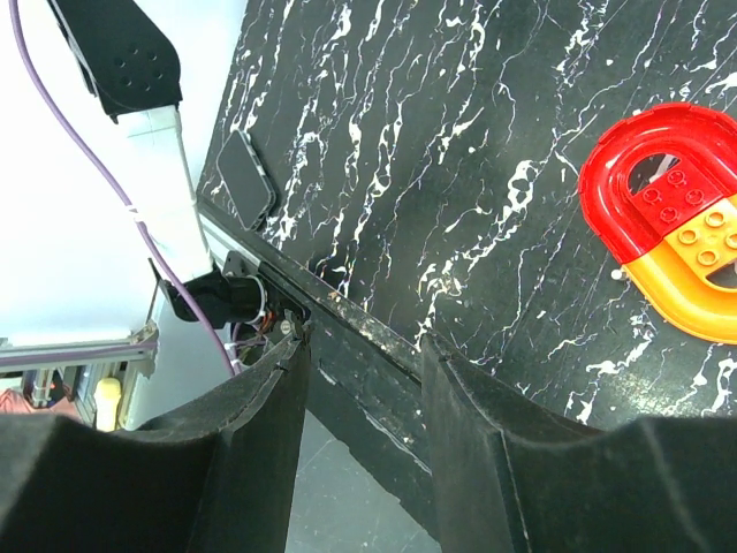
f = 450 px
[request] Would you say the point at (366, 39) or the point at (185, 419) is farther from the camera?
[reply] The point at (366, 39)
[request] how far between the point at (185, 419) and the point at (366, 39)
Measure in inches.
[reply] About 20.8 inches
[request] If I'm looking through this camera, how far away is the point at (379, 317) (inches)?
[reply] About 19.1 inches
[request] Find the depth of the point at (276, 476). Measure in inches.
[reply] About 3.8 inches
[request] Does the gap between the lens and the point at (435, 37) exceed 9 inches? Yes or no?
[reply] Yes
